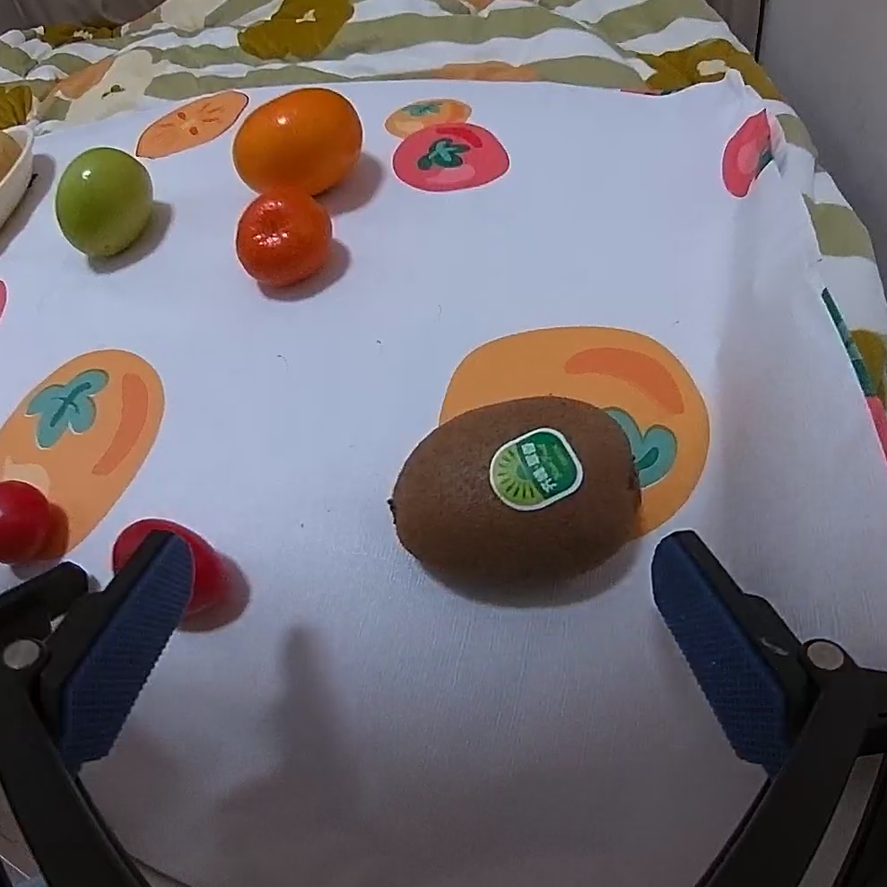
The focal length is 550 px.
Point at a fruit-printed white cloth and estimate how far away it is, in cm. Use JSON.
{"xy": [327, 351], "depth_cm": 20.0}
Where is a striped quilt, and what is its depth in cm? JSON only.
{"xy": [417, 28], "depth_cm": 69.5}
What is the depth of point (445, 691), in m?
0.130
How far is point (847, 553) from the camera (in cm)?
8.6
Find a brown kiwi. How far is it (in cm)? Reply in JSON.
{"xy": [520, 491], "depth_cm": 12.2}
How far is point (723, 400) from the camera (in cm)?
16.2
